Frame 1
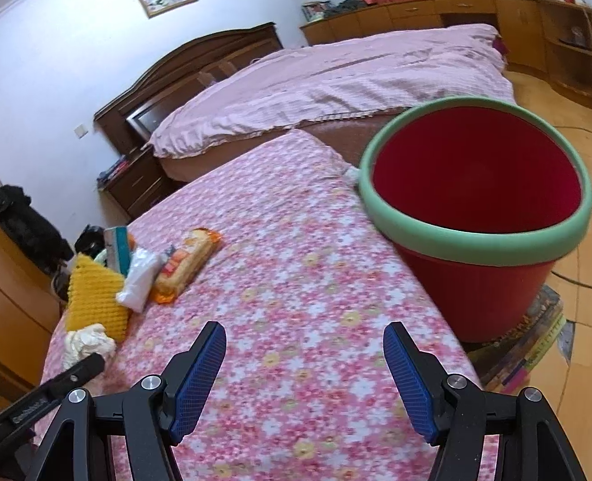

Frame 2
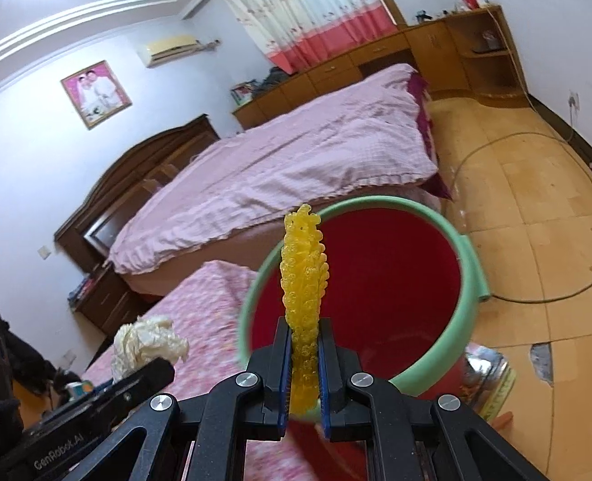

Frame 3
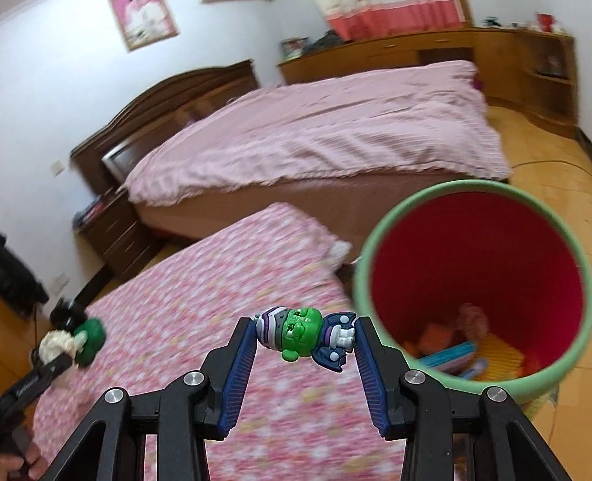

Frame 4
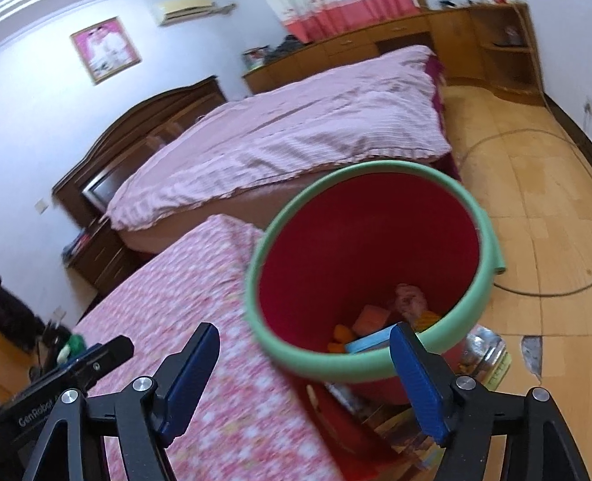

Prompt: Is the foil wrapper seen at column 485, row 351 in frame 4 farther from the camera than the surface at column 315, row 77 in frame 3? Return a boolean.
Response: false

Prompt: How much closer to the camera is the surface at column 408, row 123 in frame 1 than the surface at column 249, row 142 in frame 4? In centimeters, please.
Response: 79.2

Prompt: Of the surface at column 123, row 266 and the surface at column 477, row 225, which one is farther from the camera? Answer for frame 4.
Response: surface at column 123, row 266

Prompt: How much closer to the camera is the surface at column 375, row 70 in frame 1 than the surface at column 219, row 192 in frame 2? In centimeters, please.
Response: 44.1

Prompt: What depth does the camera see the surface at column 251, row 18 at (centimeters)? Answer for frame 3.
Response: 254.9

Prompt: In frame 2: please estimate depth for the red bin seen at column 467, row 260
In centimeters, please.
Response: 19.5

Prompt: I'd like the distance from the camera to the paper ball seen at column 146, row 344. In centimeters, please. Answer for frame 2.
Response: 14.6

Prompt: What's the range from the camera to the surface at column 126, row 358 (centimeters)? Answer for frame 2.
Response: 13.8

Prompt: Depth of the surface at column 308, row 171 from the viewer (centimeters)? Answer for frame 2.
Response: 75.1

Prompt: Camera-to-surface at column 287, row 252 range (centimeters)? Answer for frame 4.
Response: 33.3

